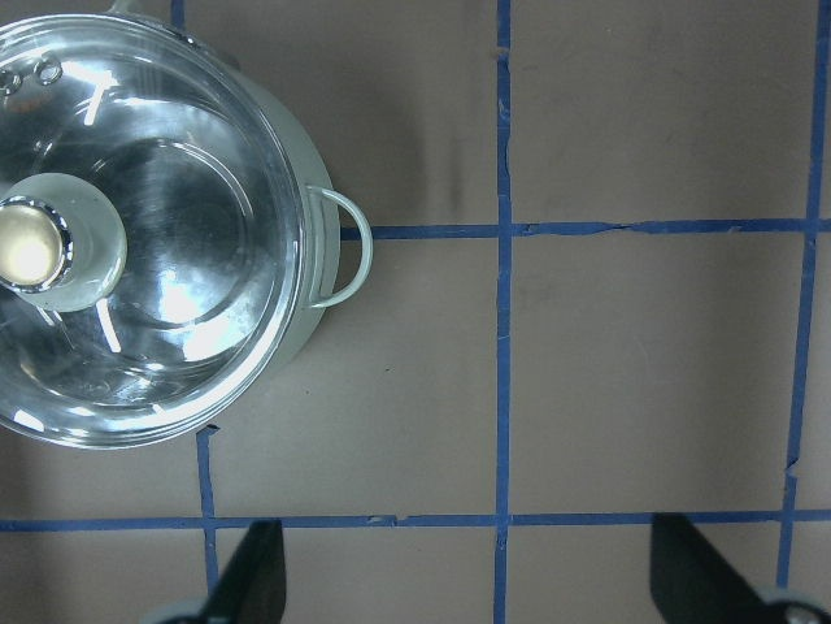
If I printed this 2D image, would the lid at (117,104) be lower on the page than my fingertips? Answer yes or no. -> No.
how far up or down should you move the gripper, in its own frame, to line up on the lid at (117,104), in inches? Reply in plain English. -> Move 6.6 inches up.
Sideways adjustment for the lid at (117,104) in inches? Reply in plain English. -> Something like 7.9 inches left.
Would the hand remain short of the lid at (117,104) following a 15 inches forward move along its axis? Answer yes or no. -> No.
